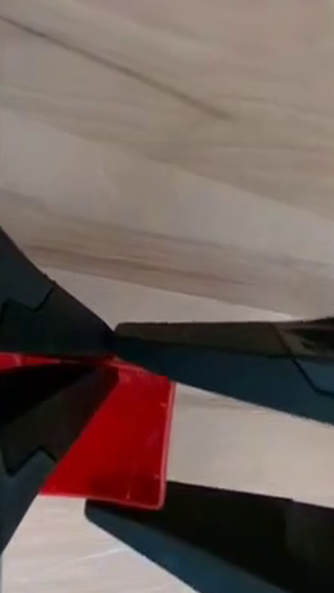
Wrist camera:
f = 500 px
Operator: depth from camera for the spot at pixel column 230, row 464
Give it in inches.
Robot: roughly 9.1 inches
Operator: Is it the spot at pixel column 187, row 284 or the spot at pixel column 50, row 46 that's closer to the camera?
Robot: the spot at pixel column 50, row 46
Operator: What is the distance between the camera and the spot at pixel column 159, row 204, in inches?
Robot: roughly 7.5 inches
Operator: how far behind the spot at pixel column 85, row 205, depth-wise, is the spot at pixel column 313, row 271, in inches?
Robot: roughly 1.9 inches
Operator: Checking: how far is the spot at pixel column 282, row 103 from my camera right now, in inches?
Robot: roughly 7.9 inches
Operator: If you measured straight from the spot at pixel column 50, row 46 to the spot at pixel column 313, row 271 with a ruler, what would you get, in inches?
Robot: roughly 5.5 inches
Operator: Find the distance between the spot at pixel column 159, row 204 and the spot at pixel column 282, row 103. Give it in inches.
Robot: roughly 2.6 inches
